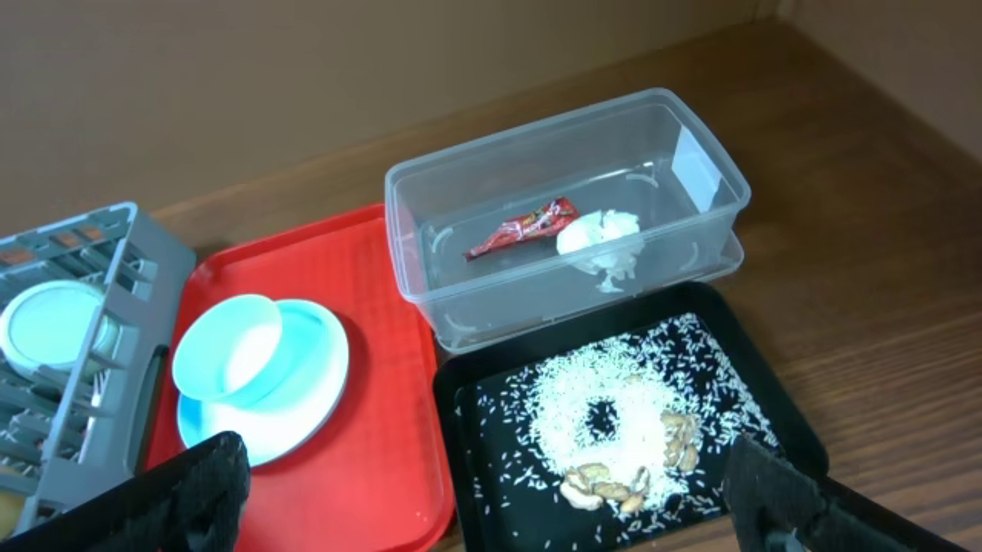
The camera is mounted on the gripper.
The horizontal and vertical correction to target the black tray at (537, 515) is 4.0 cm to the right and 26.9 cm down.
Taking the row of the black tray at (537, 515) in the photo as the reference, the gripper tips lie above it.
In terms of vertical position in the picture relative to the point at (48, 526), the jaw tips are further up.
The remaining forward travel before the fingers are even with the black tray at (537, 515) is 21.0 cm.
